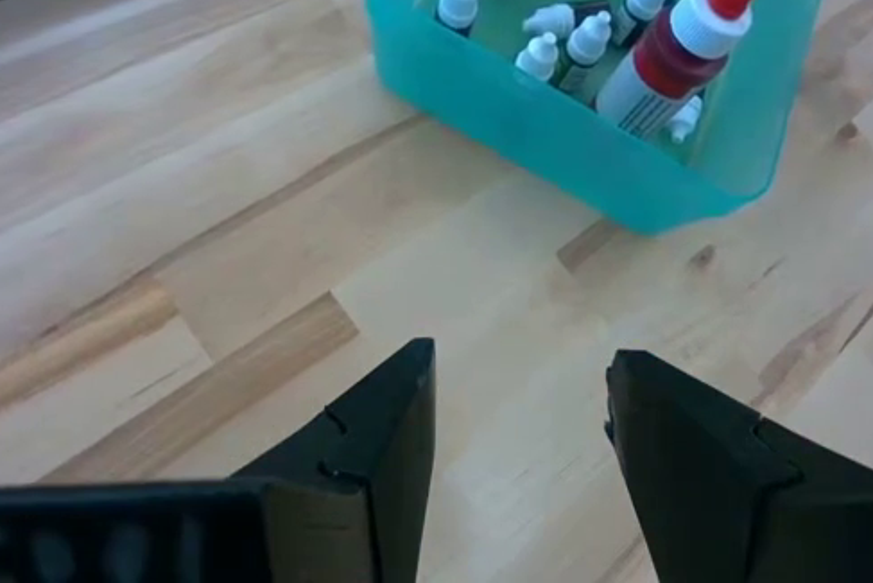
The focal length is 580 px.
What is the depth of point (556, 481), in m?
0.246
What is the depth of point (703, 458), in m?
0.072
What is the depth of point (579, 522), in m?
0.243
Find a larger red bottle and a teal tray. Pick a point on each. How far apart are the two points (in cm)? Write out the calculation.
Larger red bottle: pixel (676, 60), depth ≈ 23.0 cm
Teal tray: pixel (660, 185), depth ≈ 24.3 cm
Offset across the image ≈ 4.8 cm
Depth offset = 24.3 - 23.0 = 1.3 cm
Straight-line distance = √(offset across the image² + depth offset²) = √(4.8² + 1.3²) = 5.0 cm
